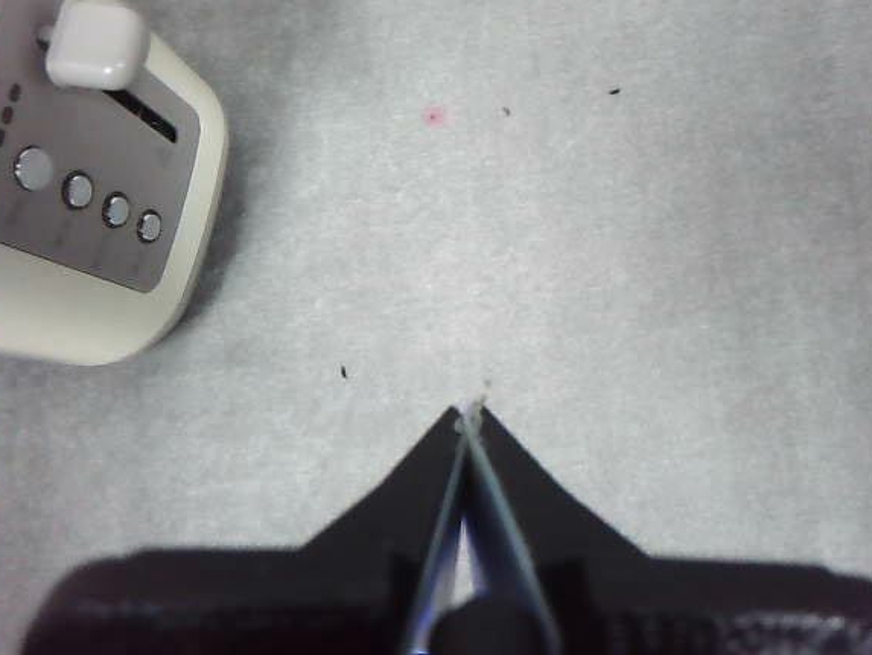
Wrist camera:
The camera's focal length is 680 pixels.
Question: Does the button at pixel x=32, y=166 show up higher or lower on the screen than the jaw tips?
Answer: higher

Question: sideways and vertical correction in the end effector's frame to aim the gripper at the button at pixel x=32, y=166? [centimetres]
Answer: left: 14.2, then up: 2.9

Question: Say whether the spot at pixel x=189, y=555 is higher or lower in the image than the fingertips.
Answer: lower

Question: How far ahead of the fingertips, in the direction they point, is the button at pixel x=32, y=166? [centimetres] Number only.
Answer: 10.4

